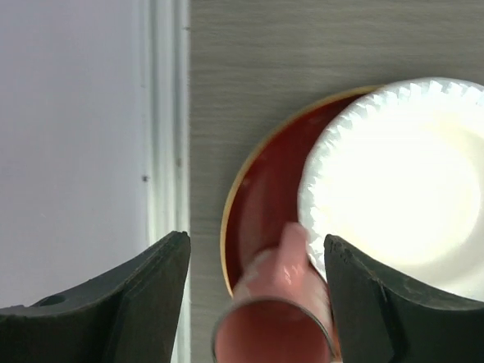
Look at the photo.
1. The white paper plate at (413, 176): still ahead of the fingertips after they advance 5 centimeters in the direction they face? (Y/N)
Y.
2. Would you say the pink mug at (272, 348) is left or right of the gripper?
Right!
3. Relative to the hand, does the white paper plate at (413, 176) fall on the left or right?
Right for the white paper plate at (413, 176).
